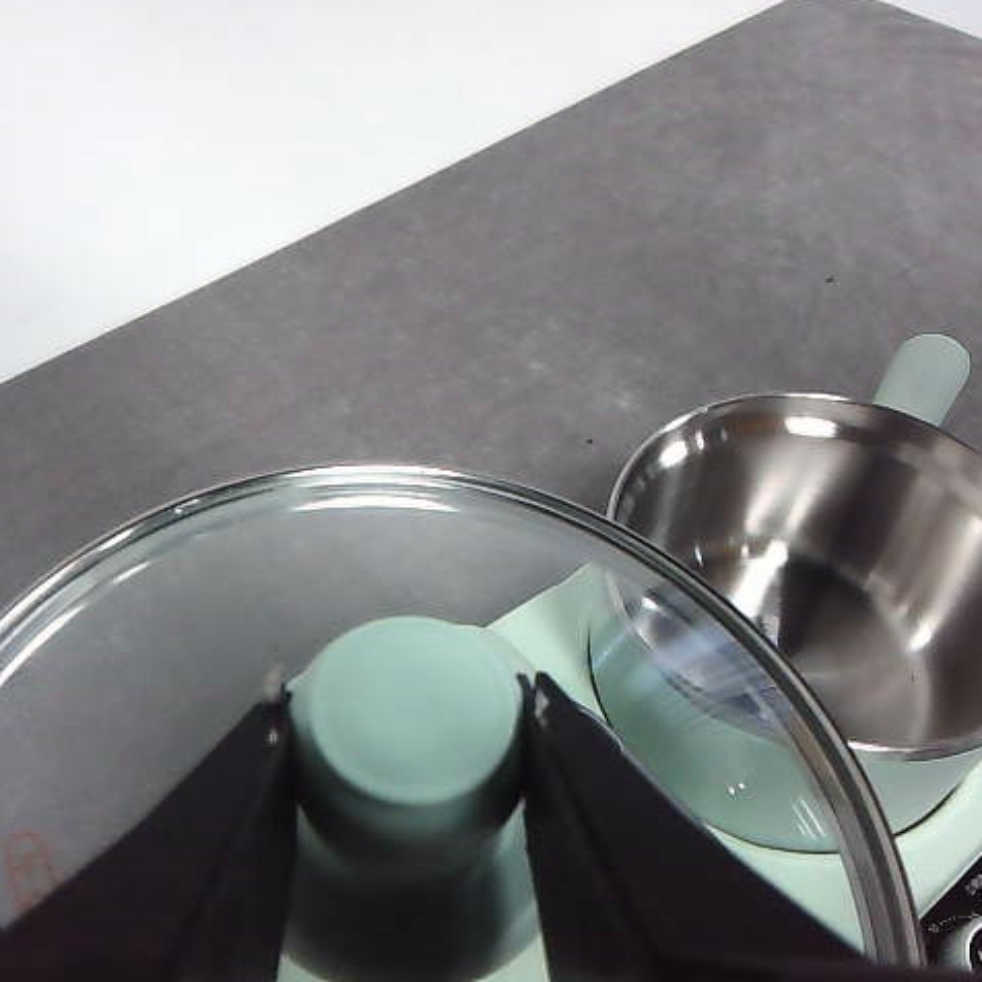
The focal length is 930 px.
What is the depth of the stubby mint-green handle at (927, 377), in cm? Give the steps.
Actual size ~ 3.4 cm
Opposite edges: (891, 359), (957, 392)
Size in pixels = sqrt((957 - 891)**2 + (392 - 359)**2) = 74 px
Distance = focal length * actual size / size in pixels = 930 * 3.4 / 74 = 42.7 cm
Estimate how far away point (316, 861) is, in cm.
11.3
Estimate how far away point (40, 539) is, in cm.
54.3
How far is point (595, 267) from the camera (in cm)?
66.4
